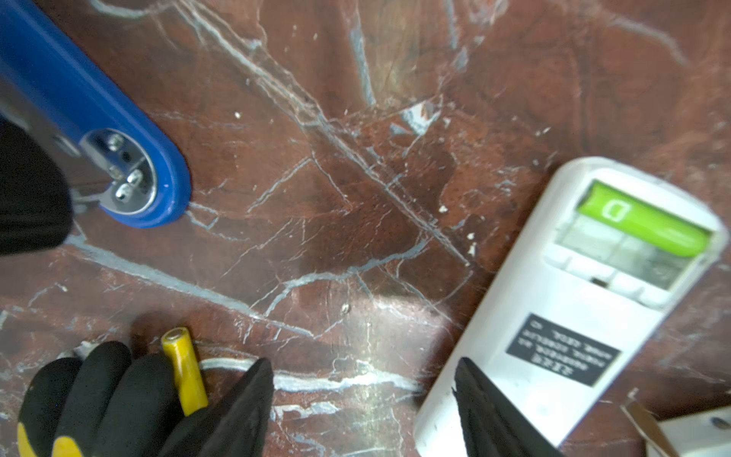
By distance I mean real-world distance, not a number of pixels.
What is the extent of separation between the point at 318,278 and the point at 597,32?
126 millimetres

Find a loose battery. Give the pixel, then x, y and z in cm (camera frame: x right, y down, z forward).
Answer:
(183,372), at (-8.2, 6.1, 11.6)

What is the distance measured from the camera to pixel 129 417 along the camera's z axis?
10.1cm

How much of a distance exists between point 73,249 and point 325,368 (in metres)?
0.124

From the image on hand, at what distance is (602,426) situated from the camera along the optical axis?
126 mm

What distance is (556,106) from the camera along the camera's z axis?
8.8 cm

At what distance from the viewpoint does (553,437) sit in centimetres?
10.7

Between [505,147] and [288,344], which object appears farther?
[288,344]

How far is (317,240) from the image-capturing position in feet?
0.348

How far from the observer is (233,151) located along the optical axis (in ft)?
0.320

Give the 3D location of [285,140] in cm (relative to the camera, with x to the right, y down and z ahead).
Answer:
(-2.9, -3.0, 9.5)

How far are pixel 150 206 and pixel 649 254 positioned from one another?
17.6 cm

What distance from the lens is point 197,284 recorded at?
0.115m

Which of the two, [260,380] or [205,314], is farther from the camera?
[205,314]

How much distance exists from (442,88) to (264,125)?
6.5 centimetres

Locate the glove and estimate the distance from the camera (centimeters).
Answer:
(99, 395), 10.5 centimeters

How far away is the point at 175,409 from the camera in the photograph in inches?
4.41

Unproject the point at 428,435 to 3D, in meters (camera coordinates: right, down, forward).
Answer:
(0.028, 0.085, 0.112)
